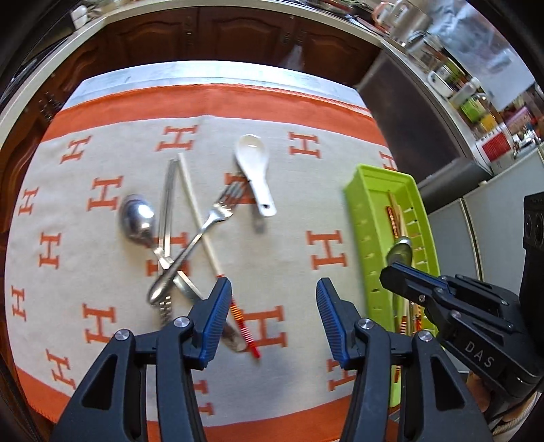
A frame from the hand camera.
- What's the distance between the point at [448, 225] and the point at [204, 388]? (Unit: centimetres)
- I'd say 70.6 centimetres.
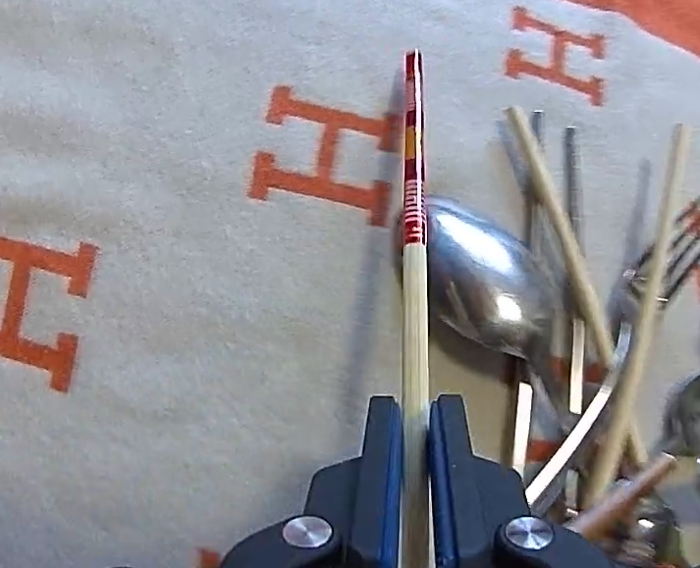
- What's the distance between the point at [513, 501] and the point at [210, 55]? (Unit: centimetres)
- I'd say 17.8 centimetres.
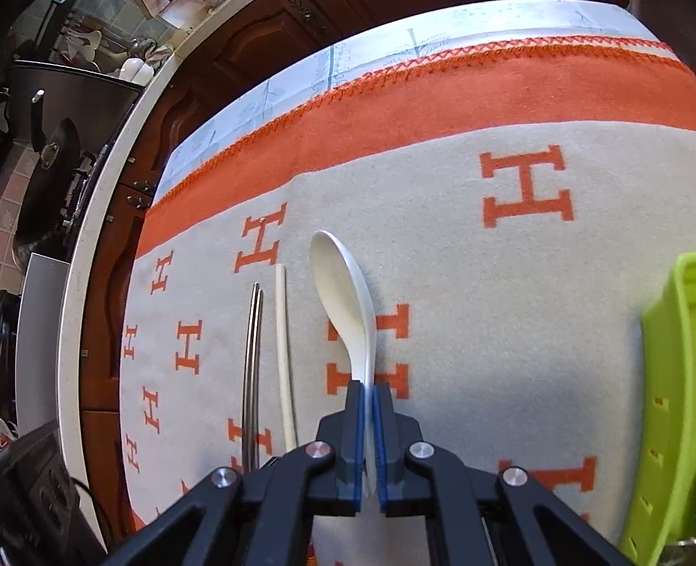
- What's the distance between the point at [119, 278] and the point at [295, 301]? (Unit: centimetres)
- I'd say 46.0 centimetres.
